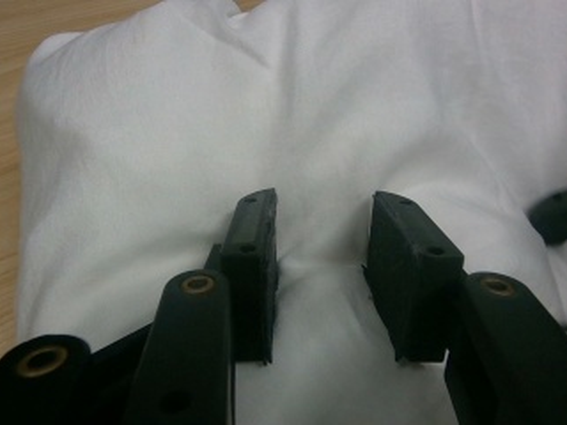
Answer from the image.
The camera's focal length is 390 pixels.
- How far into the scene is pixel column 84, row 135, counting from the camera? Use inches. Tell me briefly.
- 4.4 in.
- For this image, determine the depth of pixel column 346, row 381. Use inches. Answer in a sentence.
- I'd say 3.4 in.
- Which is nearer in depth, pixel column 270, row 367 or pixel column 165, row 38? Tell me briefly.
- Pixel column 270, row 367.
